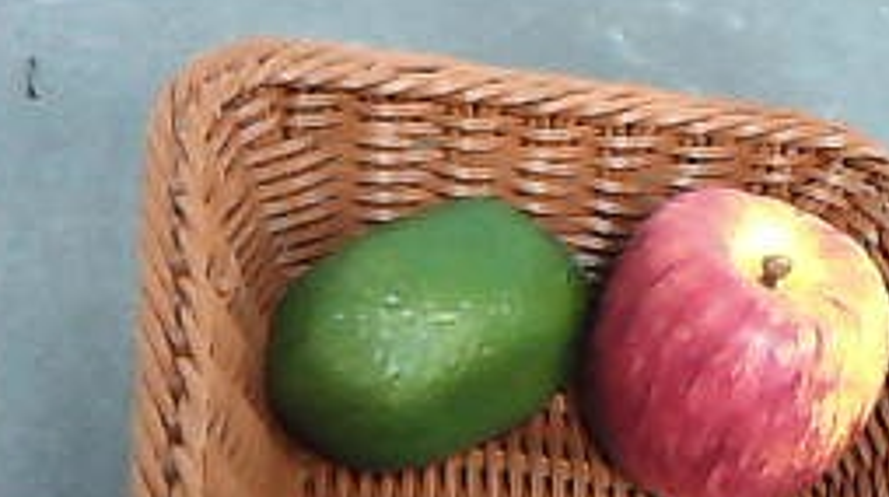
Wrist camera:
Switching this landscape shot to portrait by rotating it 90 degrees to the right, is the green fruit @ (425, 337) above or below the apple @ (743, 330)?
above

Suppose a light puff of air blows the green fruit @ (425, 337) slightly toward the camera's left. Do the green fruit @ (425, 337) and the apple end up further apart or closer together?
further apart

